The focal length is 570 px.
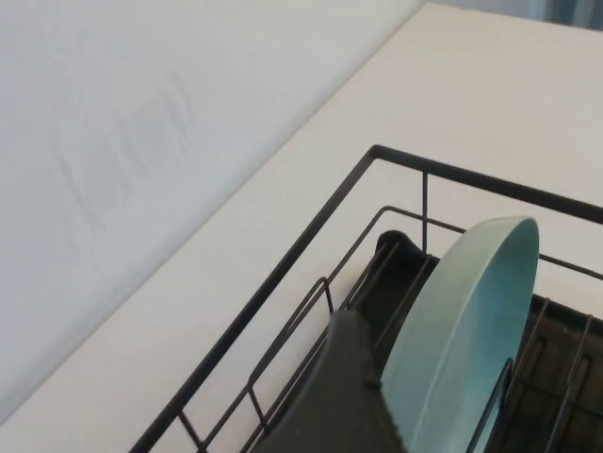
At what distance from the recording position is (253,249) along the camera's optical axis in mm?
535

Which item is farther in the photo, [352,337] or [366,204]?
[366,204]

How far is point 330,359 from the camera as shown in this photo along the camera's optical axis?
9.3cm

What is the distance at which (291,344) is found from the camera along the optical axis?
1.493 feet

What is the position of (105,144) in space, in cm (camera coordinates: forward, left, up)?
(43.0, 14.2, 6.7)

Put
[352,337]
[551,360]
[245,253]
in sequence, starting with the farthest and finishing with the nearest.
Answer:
[245,253] > [551,360] > [352,337]

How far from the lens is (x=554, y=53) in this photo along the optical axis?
61.9 centimetres

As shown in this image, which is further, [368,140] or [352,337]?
[368,140]

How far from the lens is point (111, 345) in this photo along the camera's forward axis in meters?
0.488

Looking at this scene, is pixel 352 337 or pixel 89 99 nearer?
pixel 352 337

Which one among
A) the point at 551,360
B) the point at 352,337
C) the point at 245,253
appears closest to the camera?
the point at 352,337

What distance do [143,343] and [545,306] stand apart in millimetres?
317

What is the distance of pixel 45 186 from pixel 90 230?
0.059 meters

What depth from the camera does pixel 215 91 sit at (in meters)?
0.499

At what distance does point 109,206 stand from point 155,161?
0.054m

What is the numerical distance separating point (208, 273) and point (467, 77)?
35.4 centimetres

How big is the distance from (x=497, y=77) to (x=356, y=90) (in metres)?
0.154

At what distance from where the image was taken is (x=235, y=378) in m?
0.446

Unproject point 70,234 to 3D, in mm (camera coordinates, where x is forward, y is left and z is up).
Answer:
(436, 171, 0)

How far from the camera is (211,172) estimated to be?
21.24 inches

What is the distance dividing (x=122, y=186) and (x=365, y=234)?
209 mm

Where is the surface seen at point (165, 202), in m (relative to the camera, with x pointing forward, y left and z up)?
(0.507, 0.115, 0.028)

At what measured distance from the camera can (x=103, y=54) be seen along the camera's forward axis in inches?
15.61
